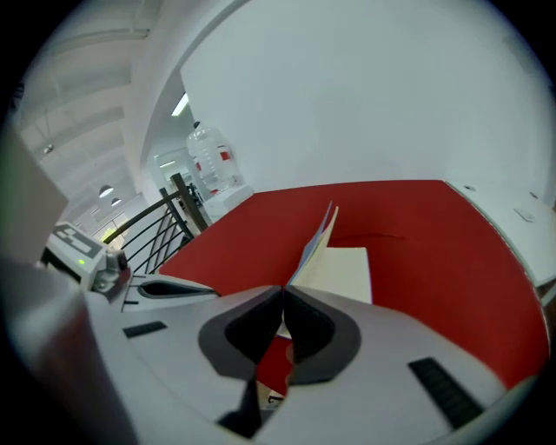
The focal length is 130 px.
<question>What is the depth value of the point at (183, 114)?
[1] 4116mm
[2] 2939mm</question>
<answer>[2]</answer>
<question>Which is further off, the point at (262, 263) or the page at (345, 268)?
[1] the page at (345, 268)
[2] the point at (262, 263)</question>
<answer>[2]</answer>
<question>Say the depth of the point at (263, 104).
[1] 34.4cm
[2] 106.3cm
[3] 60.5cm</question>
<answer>[3]</answer>
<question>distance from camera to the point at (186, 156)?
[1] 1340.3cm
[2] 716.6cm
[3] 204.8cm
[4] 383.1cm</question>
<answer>[4]</answer>
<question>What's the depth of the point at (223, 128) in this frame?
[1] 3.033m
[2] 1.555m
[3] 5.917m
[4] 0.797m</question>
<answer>[4]</answer>
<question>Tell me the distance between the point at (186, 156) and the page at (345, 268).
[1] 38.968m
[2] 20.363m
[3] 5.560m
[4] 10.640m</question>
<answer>[3]</answer>
